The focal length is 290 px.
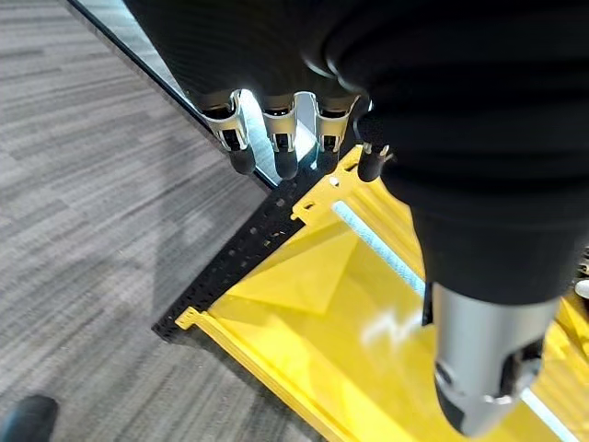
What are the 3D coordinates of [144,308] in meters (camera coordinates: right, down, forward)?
(-0.327, 0.148, 0.605)

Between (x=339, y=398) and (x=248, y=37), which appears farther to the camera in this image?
(x=339, y=398)

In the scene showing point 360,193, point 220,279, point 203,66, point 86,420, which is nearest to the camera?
point 203,66

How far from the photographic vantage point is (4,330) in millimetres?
472

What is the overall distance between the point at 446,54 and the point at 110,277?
0.700 m

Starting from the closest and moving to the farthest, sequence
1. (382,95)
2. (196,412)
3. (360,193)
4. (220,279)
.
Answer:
(382,95) → (360,193) → (220,279) → (196,412)

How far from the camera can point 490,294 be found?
0.212ft

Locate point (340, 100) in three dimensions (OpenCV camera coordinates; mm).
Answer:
(15, -52, 109)

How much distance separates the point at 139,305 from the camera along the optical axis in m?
0.604

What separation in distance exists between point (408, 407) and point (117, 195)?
81.6cm

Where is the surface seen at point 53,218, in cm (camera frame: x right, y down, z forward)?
(-50.5, -4.1, 59.1)

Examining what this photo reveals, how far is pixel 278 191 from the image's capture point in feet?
0.875

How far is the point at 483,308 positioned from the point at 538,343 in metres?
0.018

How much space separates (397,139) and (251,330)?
47.5cm

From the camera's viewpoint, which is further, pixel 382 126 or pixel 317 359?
pixel 317 359

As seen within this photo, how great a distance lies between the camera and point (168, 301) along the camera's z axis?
640 mm

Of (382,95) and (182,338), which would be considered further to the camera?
(182,338)

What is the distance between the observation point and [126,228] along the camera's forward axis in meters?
0.664

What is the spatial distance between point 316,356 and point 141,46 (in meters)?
1.118

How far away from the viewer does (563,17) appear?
3.8 cm

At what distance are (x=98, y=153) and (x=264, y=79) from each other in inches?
32.07

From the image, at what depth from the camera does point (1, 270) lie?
0.506 metres

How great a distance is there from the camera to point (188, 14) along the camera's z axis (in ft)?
0.214
